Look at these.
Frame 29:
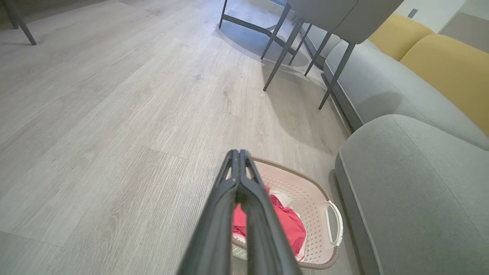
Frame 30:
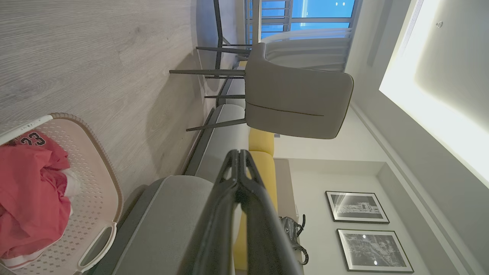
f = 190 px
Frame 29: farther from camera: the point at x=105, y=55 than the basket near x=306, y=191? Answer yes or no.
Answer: yes
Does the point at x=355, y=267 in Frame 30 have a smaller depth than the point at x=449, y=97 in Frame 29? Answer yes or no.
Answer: no
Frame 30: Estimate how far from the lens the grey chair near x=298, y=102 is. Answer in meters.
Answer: 0.965
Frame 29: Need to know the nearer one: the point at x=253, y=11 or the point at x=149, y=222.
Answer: point at x=149, y=222
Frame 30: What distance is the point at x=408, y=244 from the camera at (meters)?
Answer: 1.884
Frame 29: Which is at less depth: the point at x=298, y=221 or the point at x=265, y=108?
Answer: point at x=298, y=221
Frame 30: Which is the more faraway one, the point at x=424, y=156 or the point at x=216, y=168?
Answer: point at x=424, y=156
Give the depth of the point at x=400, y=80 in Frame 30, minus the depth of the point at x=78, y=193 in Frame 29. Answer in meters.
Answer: 2.151
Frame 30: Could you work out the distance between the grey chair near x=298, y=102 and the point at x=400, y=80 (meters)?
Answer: 2.628
